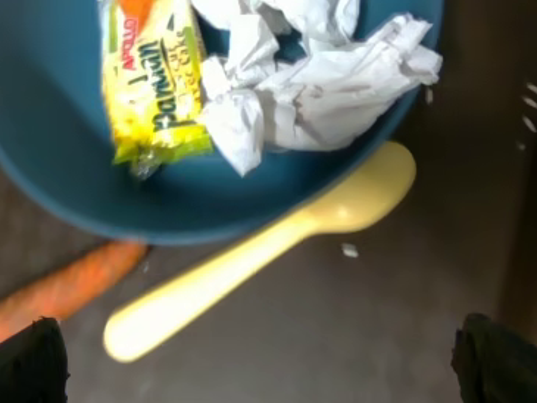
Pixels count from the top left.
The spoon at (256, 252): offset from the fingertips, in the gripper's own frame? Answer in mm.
2 mm to the right, 46 mm down, 110 mm forward.

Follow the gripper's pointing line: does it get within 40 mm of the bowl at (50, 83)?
No.

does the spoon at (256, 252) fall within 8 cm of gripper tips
No.

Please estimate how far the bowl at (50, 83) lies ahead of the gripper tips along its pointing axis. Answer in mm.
159 mm.

